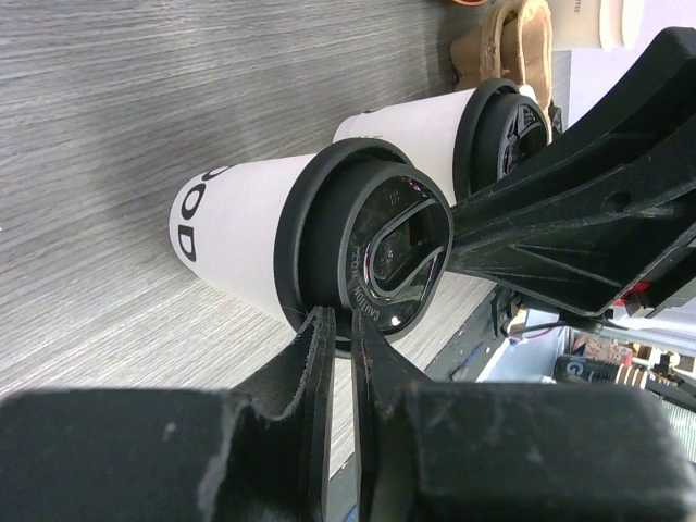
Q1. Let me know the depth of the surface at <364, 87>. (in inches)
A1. 13 inches.

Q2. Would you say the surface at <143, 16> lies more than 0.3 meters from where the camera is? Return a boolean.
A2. False

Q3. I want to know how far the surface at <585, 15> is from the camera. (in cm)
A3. 40 centimeters.

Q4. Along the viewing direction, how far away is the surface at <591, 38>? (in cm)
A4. 41 centimeters.

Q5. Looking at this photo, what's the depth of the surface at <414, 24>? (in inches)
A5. 14 inches.

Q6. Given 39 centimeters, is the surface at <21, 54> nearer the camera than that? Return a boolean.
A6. True

